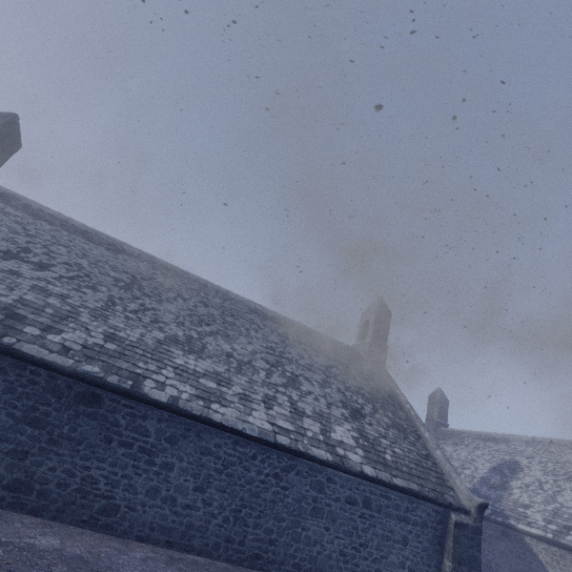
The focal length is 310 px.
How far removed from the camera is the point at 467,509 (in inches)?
395

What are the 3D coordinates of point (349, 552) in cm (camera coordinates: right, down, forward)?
(180, 755, 845)

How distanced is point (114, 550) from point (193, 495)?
5.99ft

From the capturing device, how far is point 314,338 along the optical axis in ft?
54.4

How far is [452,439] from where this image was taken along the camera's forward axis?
88.9ft

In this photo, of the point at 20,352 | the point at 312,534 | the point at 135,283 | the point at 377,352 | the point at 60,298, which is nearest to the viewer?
the point at 20,352

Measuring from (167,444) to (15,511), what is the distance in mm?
3044

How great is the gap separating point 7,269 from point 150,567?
9.10m

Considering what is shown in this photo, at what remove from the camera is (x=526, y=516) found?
53.1ft

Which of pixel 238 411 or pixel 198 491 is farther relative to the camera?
pixel 238 411

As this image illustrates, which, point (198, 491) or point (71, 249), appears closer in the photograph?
point (198, 491)

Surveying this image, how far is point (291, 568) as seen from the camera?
7807 millimetres

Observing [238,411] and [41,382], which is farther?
[238,411]

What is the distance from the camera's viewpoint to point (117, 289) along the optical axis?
11.5m

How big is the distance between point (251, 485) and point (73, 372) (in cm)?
537

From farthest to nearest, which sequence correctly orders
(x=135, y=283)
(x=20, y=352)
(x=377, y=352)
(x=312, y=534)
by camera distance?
(x=377, y=352)
(x=135, y=283)
(x=312, y=534)
(x=20, y=352)

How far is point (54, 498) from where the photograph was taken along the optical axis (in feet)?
21.8

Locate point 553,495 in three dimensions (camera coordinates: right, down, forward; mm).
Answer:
(15037, 11817, 16763)

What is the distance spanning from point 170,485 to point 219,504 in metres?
1.36

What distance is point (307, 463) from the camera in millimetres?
8855

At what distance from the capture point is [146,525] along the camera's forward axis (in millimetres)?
7040

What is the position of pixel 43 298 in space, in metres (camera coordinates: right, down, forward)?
(-7.12, 0.41, 9.03)

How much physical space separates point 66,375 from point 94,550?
368 cm
